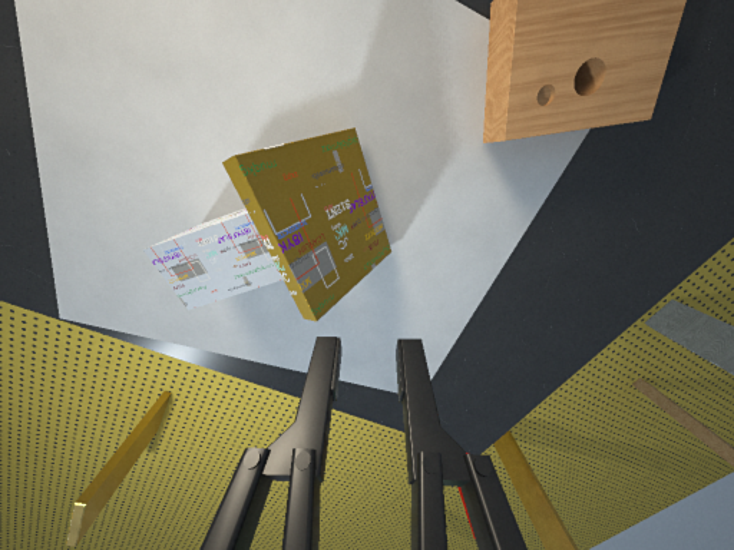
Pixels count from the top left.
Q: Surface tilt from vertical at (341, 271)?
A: 39 degrees
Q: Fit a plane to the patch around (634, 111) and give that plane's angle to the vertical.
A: 90 degrees
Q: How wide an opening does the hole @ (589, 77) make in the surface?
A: 2.6 cm
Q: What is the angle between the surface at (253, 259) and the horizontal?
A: 0 degrees
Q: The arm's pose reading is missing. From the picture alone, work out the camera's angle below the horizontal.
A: 65 degrees
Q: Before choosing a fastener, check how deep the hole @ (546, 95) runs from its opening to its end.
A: 0.5 cm
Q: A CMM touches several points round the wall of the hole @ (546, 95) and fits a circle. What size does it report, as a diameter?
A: 1.5 cm
